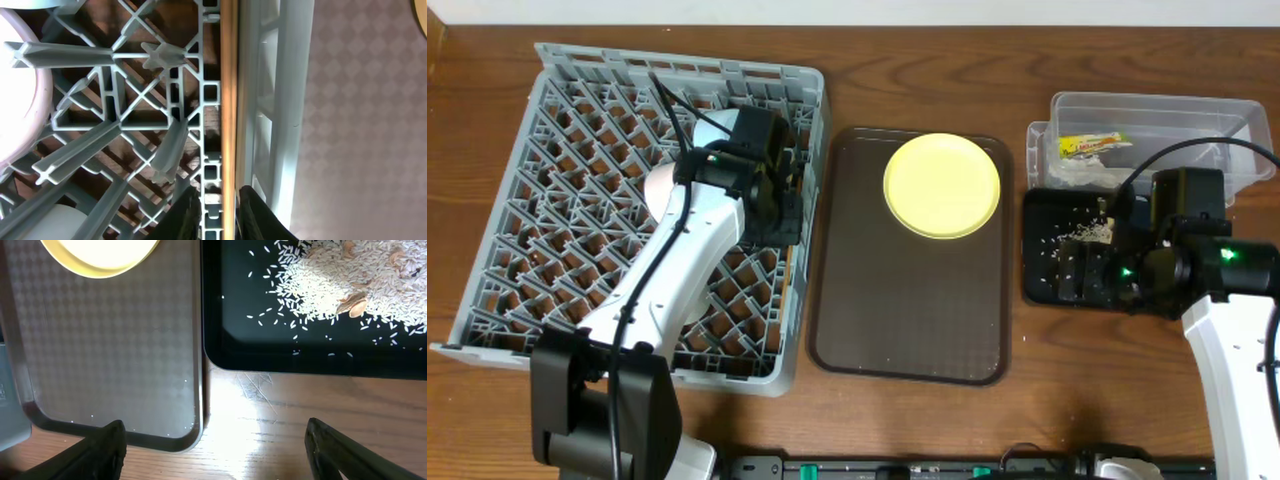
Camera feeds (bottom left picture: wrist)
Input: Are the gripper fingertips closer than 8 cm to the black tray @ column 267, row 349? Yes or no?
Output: no
